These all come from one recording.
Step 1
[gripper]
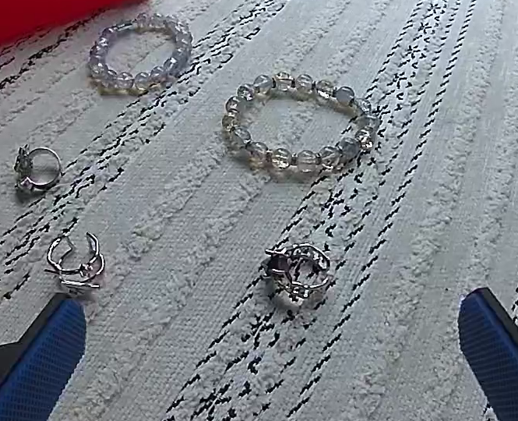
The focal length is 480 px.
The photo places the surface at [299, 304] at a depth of 18 cm.
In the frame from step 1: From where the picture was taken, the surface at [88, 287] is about 18 cm away.
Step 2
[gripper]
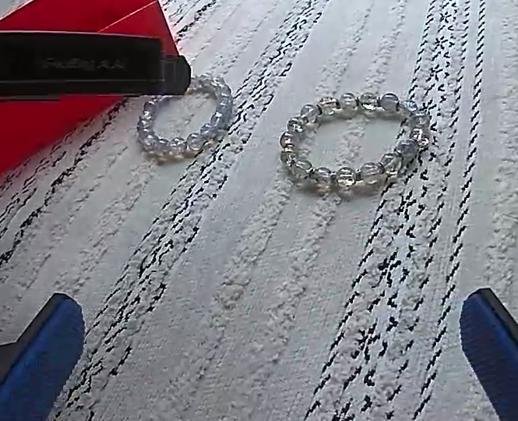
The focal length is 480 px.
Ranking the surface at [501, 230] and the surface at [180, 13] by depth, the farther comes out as the surface at [180, 13].
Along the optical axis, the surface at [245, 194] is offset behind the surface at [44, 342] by 15 cm.
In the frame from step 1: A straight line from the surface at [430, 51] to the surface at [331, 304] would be 19 cm long.
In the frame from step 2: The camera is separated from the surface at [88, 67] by 15 cm.
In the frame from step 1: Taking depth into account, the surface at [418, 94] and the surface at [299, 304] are 14 cm apart.
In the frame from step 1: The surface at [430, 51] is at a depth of 28 cm.
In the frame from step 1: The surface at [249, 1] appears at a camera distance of 31 cm.
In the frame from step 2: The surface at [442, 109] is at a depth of 24 cm.
